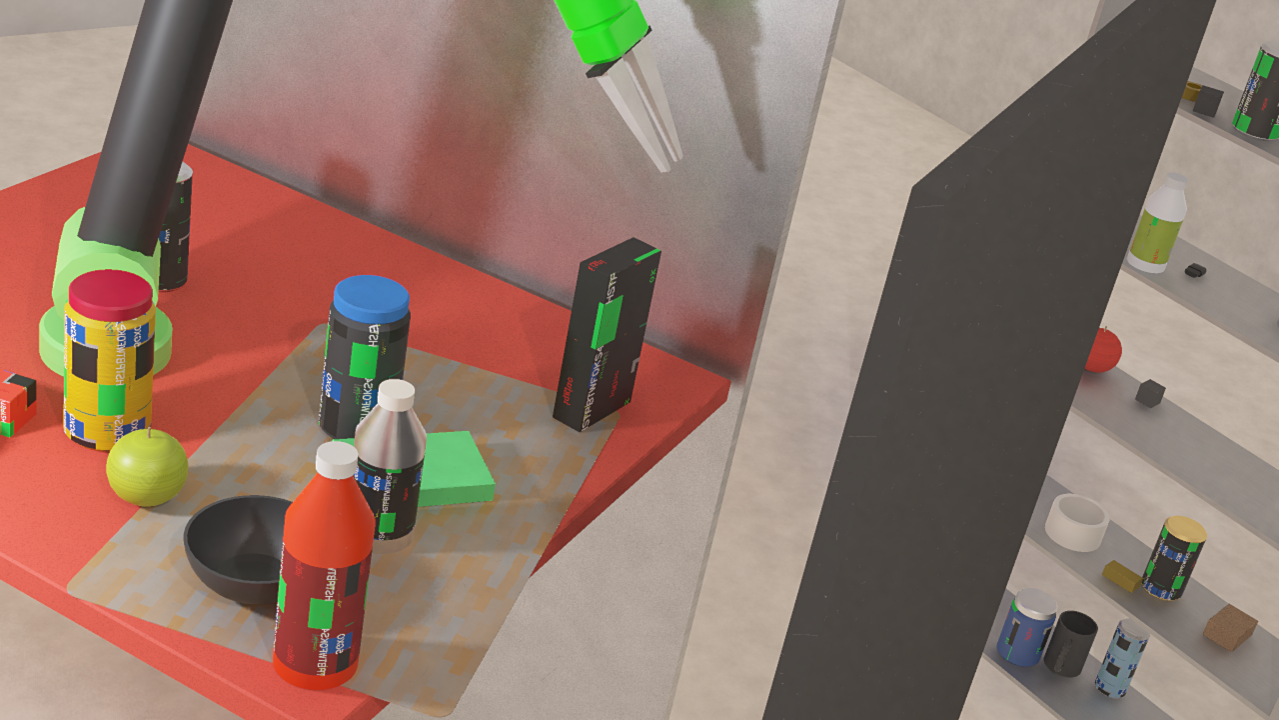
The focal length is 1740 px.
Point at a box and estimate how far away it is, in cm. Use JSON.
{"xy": [606, 333], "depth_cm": 168.3}
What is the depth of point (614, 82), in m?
1.647
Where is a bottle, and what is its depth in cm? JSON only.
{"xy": [324, 575], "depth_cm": 129.5}
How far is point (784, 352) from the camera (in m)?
3.705
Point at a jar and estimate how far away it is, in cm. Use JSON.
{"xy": [108, 357], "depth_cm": 151.1}
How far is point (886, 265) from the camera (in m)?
4.156
